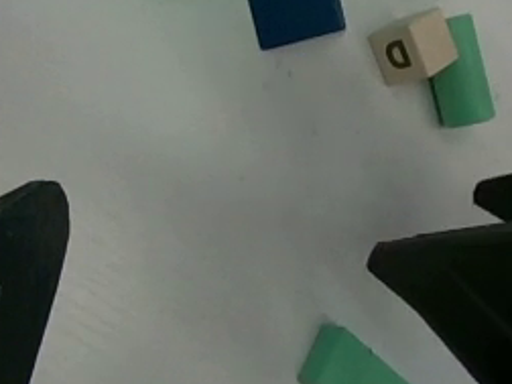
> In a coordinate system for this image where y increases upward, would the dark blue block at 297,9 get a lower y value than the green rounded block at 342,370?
no
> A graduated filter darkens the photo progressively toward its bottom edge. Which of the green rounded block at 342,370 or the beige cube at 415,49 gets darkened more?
the green rounded block
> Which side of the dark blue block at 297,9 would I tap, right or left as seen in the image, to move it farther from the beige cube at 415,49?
right
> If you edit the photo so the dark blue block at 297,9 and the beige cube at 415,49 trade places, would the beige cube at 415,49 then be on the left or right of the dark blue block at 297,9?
left
